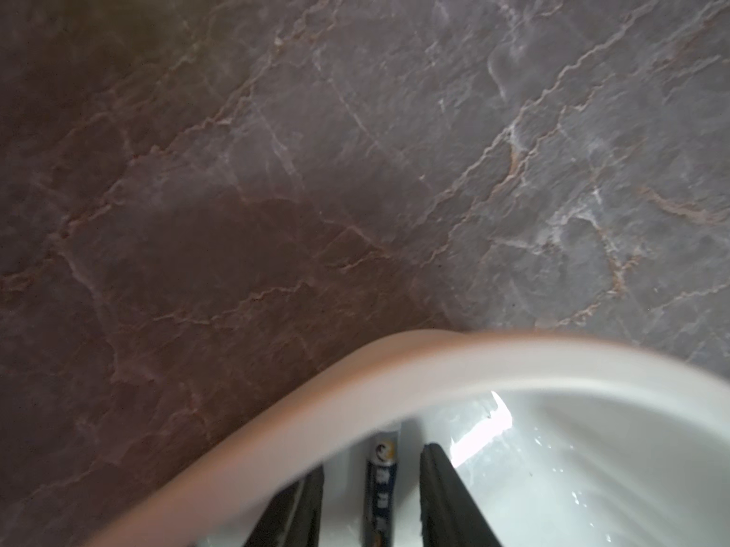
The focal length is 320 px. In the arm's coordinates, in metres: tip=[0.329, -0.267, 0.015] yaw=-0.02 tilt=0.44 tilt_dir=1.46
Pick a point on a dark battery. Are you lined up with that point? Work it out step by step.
Dark battery: at (379, 490)
Spot straight below the gripper: (371, 459)
Error right in the image ≈ 0.002 m
Error up in the image ≈ -0.008 m
Image right, in the arm's axes = (cos(yaw), sin(yaw)) = (cos(-0.02), sin(-0.02)) = (1.000, -0.020)
Image up, in the arm's axes = (-sin(yaw), cos(yaw)) = (0.020, 1.000)
Move = error right × image right + error up × image up = 0.002 × (1.000, -0.020) + (-0.008) × (0.020, 1.000) = (0.002, -0.008) m
New position = tip + move = (0.329, -0.267) + (0.002, -0.008) = (0.331, -0.275) m
Distance to move = √(0.002² + (-0.008)²) = 0.008 m
Lined up (within 0.02 m)? 0.008 < 0.02, so yes
